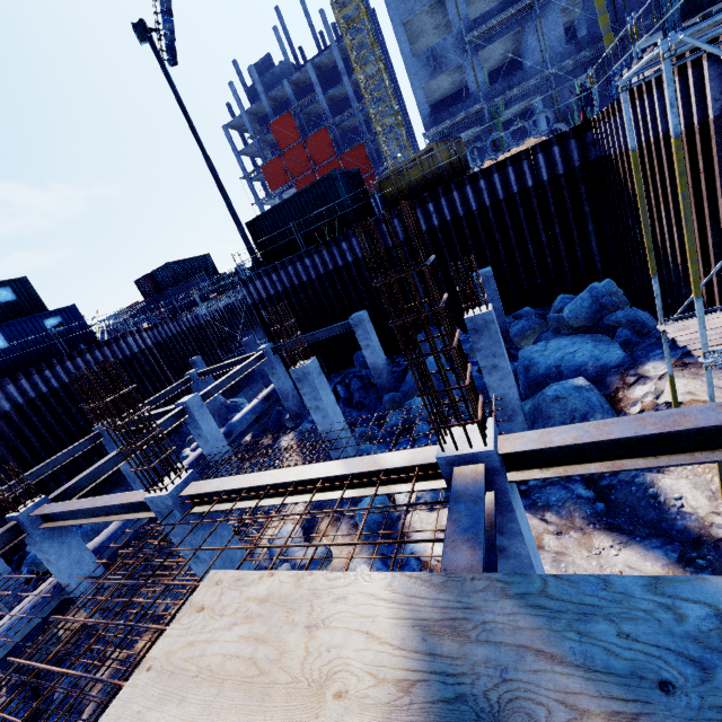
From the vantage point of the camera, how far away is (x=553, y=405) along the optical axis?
8.48m

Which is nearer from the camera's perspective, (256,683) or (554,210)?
(256,683)

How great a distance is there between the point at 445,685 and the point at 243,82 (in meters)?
72.1

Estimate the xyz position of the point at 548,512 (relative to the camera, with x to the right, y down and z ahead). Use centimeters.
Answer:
(383, 309, 736)

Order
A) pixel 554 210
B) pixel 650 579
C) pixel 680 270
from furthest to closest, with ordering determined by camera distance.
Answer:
pixel 554 210 > pixel 680 270 > pixel 650 579

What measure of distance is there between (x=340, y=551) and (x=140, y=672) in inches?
300

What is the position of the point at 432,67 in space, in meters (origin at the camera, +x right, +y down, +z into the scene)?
(4.99, -20.48, 25.16)

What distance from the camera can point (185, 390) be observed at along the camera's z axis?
28094 millimetres

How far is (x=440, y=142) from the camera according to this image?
14.3 metres

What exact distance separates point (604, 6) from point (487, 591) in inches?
1159

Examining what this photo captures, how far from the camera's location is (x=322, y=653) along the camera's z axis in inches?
97.7

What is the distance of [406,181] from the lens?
47.3 feet

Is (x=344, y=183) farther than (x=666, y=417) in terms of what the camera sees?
Yes

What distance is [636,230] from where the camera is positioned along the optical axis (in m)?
10.7

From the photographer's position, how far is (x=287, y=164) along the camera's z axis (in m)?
52.5

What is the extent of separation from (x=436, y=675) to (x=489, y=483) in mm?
1955

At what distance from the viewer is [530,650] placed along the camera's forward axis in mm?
2029

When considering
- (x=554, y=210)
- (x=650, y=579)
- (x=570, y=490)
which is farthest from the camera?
(x=554, y=210)

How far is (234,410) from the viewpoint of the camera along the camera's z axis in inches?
873

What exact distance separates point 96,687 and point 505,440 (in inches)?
446

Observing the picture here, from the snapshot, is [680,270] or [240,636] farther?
[680,270]

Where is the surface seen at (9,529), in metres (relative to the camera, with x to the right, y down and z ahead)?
(-7.63, 3.66, 7.84)

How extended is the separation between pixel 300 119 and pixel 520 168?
49330 mm
